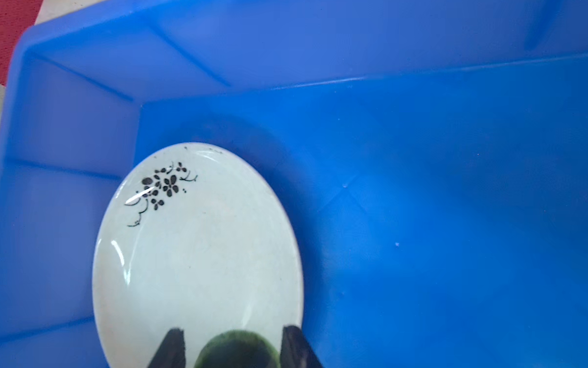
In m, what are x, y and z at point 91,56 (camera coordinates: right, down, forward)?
(-0.119, -0.071, 0.171)

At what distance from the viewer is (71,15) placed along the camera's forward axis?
0.489 feet

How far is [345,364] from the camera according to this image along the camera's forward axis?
17.8cm

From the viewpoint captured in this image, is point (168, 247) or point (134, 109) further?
point (134, 109)

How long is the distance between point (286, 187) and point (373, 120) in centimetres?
5.9

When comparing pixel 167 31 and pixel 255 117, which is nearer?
pixel 167 31

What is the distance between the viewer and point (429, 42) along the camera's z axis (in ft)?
0.50

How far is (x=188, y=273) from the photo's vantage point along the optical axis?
0.21 m

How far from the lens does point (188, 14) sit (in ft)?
0.43

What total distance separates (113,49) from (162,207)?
10.2 cm

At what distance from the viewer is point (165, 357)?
0.251ft

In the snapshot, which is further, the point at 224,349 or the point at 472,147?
the point at 224,349

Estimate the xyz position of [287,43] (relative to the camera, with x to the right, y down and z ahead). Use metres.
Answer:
(-0.004, -0.063, 0.155)

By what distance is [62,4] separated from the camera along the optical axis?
318 mm

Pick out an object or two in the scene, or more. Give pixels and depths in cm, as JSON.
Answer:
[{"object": "cream plate", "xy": [199, 253], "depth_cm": 20.7}]

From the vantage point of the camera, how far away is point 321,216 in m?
0.19

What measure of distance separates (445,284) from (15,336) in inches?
9.11

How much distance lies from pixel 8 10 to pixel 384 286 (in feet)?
1.70
